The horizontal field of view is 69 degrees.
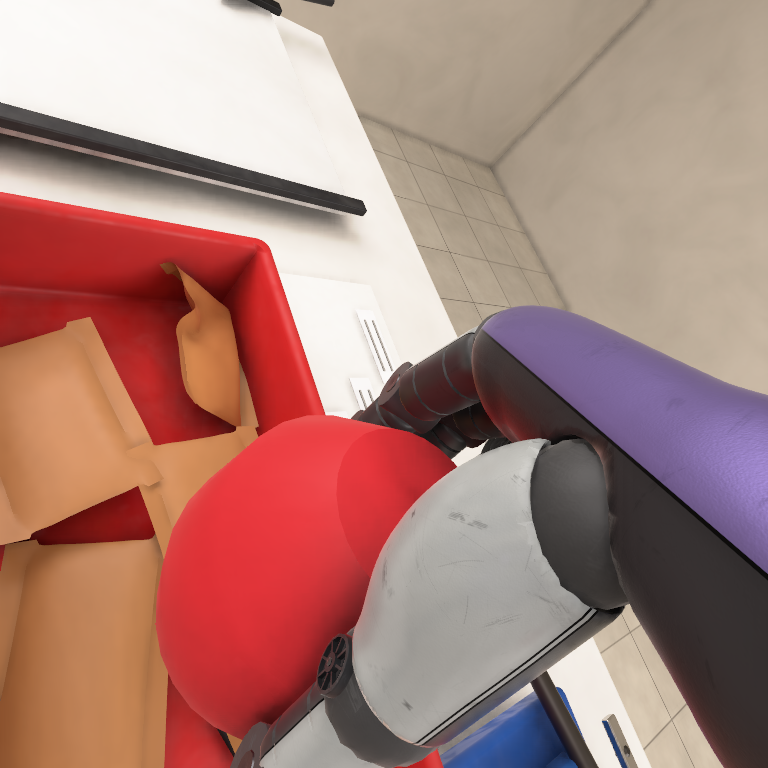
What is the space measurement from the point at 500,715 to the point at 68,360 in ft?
1.84

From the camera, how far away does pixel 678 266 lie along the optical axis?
2.77m

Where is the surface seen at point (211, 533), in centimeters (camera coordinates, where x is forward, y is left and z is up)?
(20.8, 6.4, -5.6)

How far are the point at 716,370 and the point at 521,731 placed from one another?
2.57 metres

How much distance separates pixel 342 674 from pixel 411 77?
306.5 centimetres

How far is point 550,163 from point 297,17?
5.470 feet

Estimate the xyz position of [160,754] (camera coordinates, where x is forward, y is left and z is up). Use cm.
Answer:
(38.9, 15.5, -25.8)

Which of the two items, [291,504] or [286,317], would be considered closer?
[291,504]

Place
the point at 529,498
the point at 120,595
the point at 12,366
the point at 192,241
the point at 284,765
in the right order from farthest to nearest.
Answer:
the point at 192,241
the point at 12,366
the point at 120,595
the point at 284,765
the point at 529,498

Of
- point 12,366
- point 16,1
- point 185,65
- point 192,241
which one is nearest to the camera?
point 12,366

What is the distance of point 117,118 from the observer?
0.71 meters

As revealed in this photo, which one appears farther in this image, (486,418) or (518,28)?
(518,28)

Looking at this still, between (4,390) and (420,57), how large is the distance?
2.76 meters

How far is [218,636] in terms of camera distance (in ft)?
0.65

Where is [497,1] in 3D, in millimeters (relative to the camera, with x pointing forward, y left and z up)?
(2554, -518, 1747)

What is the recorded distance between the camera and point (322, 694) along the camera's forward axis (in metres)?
0.16

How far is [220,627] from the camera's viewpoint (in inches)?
7.75

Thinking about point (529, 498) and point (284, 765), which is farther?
point (284, 765)

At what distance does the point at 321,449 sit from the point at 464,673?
0.10 metres

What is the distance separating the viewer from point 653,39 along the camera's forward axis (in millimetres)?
2843

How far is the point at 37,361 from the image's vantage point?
0.49 m

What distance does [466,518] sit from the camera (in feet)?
0.43

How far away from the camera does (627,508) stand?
0.355 ft
